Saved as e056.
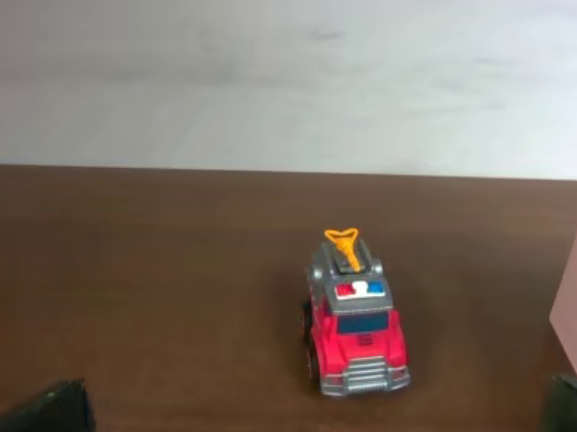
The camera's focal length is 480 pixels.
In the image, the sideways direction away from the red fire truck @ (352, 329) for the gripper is left.
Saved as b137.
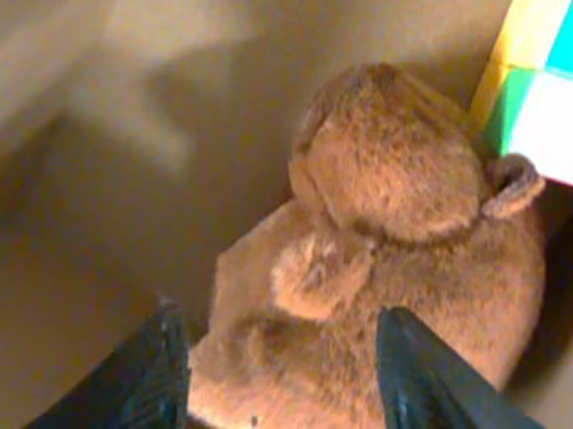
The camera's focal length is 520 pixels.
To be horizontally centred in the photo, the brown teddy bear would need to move left.
